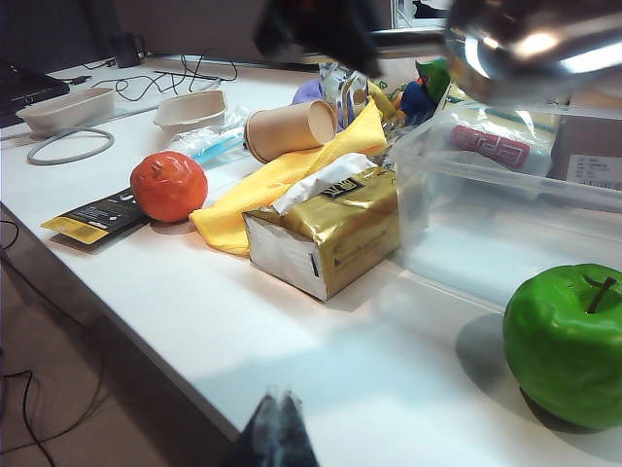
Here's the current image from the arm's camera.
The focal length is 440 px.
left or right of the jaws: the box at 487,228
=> right
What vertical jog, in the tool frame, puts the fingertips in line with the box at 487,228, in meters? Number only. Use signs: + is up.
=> -0.033
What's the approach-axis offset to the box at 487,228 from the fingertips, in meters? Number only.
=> 0.186
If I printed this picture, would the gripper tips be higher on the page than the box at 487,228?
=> no
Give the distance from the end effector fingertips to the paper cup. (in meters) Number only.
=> 0.433
